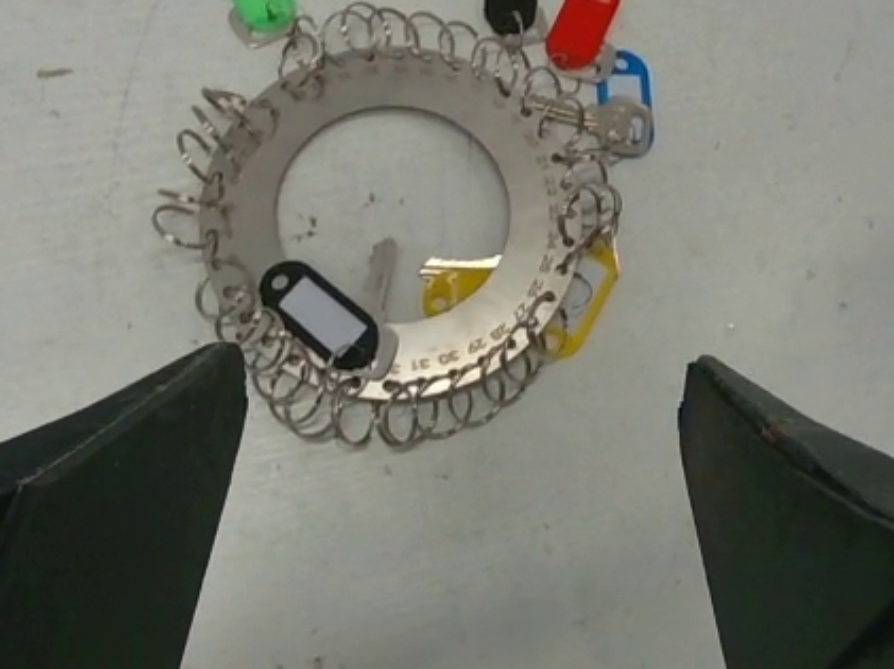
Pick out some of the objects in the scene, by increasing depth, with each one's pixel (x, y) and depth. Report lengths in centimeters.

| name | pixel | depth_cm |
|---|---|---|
| black key tag | [311, 309] | 29.1 |
| metal key ring | [438, 376] | 29.6 |
| silver key | [381, 266] | 30.7 |
| yellow key tag | [444, 283] | 30.9 |
| silver key | [625, 128] | 34.1 |

